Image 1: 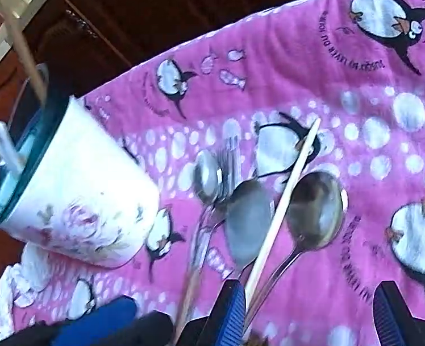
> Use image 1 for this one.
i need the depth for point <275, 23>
23.2 centimetres
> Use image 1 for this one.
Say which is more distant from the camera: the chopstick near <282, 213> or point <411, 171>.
the chopstick near <282, 213>
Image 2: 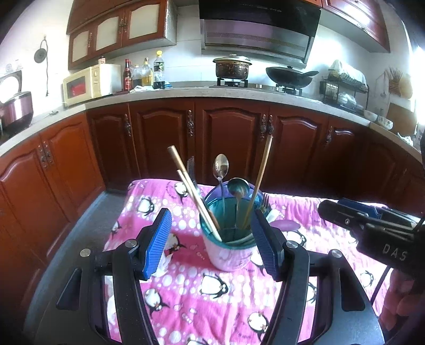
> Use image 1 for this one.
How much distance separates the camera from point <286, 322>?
16.1 centimetres
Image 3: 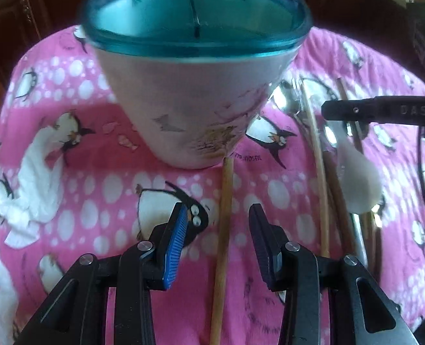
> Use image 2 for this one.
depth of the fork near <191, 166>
24.0 centimetres
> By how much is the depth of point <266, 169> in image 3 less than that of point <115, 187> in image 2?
101.5 centimetres
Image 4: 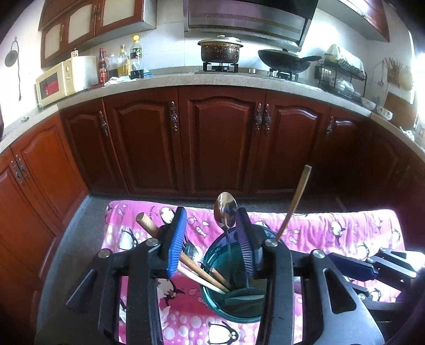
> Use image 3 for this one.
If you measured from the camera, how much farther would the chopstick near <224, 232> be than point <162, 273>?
6.8 centimetres
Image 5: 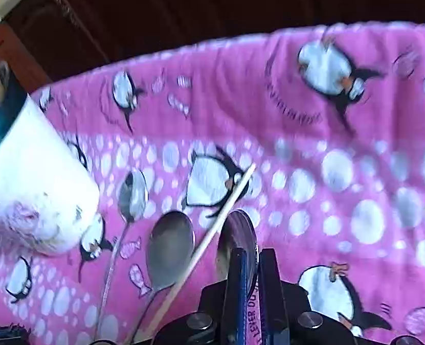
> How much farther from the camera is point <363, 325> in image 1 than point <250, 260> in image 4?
6.4 centimetres
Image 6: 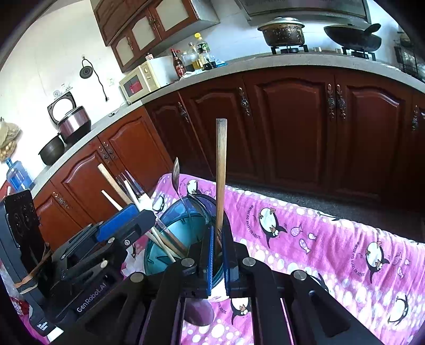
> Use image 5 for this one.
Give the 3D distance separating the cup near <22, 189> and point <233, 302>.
18.9 centimetres
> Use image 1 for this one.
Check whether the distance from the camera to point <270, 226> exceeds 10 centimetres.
yep
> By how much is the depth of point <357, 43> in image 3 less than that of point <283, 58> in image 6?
22.1 centimetres
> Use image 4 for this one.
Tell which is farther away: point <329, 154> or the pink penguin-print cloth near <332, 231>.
point <329, 154>
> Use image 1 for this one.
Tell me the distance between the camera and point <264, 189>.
20.7 centimetres
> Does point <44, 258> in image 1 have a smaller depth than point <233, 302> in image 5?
nope
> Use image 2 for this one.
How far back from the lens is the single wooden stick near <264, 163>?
26.7 centimetres
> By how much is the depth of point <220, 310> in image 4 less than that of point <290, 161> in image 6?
65.0 centimetres
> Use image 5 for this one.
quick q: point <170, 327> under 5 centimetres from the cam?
nope
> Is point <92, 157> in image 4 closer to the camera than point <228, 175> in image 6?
yep
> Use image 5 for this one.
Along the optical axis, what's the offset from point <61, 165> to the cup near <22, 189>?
-3.4 centimetres
